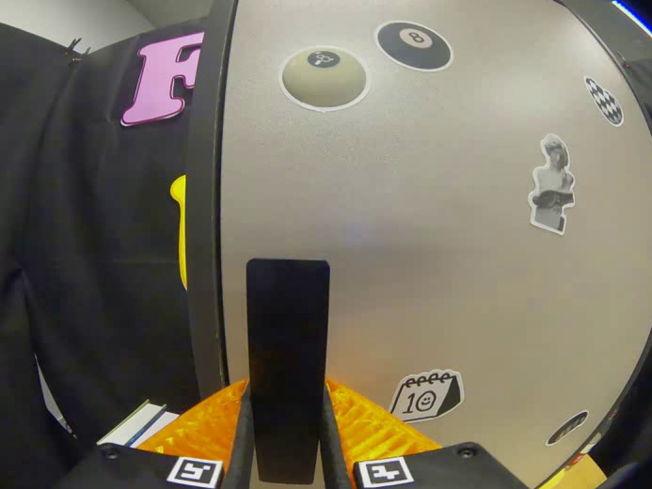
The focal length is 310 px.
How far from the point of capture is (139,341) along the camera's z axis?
0.629m

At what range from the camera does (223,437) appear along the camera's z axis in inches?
3.07

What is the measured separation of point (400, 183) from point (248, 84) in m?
0.099

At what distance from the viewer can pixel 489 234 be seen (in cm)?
14.6

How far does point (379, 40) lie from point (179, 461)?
0.230 metres

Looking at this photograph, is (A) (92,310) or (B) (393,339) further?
(A) (92,310)

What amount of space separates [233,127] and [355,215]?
0.259 ft

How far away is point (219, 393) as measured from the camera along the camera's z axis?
0.112 meters

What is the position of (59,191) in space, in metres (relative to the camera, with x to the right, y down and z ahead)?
(-0.723, -0.183, 0.603)

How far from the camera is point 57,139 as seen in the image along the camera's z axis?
1.945 ft

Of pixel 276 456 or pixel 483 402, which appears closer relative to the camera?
pixel 276 456

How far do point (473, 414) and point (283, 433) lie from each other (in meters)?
0.125

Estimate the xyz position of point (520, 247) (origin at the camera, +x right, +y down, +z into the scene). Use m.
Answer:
(0.108, 0.001, 0.147)

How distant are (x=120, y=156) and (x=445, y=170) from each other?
0.777 m

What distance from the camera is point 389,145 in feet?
0.466

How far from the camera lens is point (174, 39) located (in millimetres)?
607

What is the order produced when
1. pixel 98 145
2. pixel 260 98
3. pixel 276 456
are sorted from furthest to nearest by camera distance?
pixel 98 145 > pixel 260 98 > pixel 276 456

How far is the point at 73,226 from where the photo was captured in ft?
2.021

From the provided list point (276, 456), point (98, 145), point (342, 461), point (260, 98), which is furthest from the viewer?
point (98, 145)

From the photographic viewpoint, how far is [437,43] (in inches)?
5.50

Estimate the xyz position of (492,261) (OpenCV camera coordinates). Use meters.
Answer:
(0.089, 0.009, 0.148)

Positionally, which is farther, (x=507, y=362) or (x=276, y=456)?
(x=507, y=362)

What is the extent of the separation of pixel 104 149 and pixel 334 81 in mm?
778
